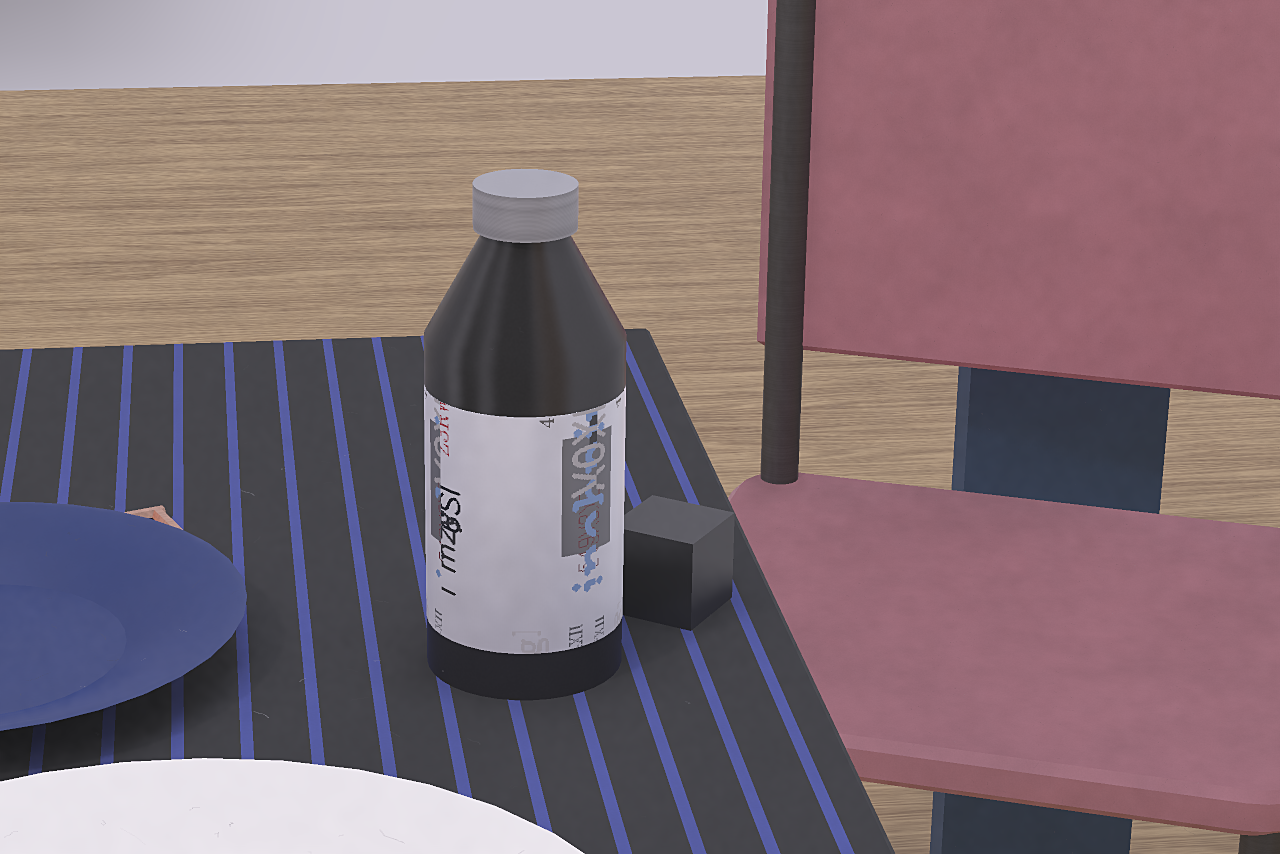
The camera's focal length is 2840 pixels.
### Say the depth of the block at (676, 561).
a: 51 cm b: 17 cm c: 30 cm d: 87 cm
d

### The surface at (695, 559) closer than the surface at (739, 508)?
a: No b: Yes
b

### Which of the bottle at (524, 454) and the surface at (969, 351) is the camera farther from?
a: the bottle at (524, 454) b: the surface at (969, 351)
b

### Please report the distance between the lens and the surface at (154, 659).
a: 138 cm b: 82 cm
b

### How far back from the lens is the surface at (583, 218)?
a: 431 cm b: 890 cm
a

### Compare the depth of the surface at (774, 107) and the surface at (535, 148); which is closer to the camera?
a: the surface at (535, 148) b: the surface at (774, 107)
b

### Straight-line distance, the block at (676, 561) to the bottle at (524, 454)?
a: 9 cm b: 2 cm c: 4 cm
a

